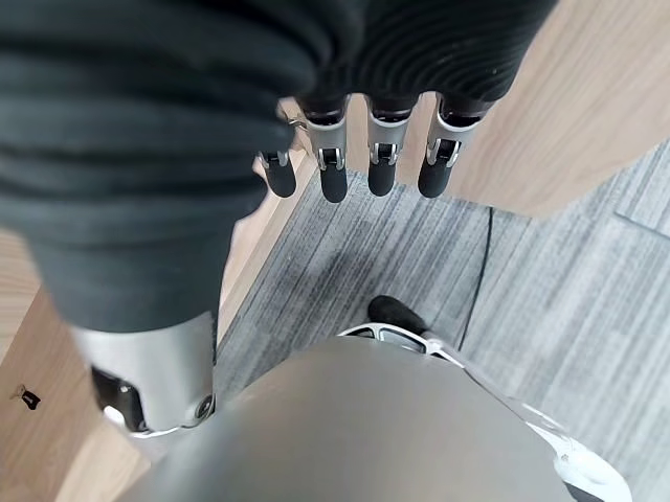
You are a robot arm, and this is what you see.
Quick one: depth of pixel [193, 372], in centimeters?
I'd estimate 7.7cm.
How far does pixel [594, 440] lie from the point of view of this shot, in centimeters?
That's 53.4cm.
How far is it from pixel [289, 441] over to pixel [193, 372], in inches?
Around 1.5in, point to point.
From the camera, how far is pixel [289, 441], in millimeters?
I'd say 96mm.
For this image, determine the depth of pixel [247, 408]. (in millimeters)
109mm from the camera.
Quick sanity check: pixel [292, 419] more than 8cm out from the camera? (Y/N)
Y.
